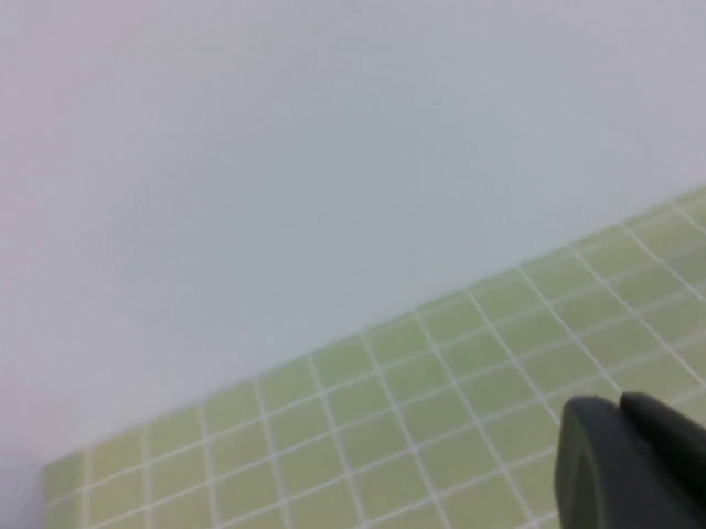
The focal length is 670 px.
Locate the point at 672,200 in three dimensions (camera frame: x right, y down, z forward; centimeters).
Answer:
(26.5, -6.6, 55.4)

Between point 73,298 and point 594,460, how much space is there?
1.405 feet

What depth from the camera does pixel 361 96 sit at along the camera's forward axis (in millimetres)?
416

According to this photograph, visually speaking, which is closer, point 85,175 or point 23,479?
point 85,175

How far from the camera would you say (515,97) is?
1.520 ft

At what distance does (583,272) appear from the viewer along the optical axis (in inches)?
20.71

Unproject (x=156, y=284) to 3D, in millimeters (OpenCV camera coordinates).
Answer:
(-135, 3, 468)

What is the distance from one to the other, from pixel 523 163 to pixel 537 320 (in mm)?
119

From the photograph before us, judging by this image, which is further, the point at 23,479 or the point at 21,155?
the point at 23,479

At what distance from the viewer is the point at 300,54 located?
380 mm

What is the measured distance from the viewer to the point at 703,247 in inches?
20.00

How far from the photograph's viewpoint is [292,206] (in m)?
0.459

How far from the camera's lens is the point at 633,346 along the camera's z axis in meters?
0.465

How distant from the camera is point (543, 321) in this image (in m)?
0.504

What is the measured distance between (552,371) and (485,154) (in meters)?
0.162

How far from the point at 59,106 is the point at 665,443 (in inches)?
14.04

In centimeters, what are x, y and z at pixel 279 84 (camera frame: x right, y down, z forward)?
(-4.0, -11.3, 38.8)

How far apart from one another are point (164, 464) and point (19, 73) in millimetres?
301

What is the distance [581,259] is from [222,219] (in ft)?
0.937

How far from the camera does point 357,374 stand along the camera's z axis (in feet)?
1.709
